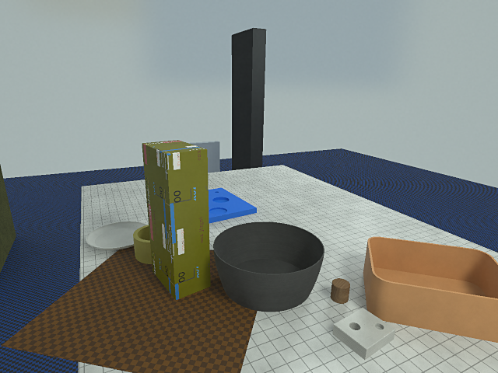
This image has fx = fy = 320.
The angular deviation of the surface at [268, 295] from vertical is 13 deg.
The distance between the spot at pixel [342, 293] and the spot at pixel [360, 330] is 8.0 cm.
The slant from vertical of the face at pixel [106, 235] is 88 deg.
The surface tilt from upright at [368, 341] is 89 deg.
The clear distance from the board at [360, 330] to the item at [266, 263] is 6.6 cm.
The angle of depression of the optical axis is 17 deg.
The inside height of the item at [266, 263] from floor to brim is 7.5 cm.
